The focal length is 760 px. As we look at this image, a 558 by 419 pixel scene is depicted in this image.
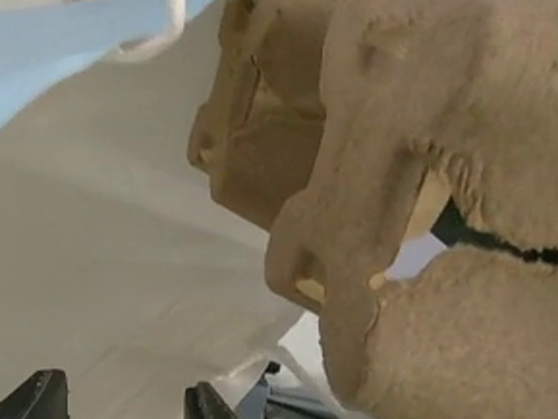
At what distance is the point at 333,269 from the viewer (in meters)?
0.11

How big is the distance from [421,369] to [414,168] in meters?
0.03

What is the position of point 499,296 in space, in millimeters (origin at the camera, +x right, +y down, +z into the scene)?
(27, 11, 99)

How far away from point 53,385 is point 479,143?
3.16 inches

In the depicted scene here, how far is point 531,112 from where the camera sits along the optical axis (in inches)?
3.67

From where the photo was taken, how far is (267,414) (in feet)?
3.02

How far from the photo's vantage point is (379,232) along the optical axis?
104mm

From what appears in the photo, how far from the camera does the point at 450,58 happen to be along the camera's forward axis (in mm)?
97

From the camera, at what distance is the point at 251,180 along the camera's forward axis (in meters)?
0.21

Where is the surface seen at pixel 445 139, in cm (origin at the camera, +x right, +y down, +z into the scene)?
(1.9, -0.8, 9.7)

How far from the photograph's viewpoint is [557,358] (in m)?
0.10

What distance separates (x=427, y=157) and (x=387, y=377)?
0.03m

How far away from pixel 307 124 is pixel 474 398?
11.4cm

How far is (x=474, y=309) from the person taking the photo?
0.10 metres

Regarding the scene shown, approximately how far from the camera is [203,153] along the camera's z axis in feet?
0.76

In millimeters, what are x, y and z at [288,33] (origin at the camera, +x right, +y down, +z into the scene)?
(2, -43, 197)
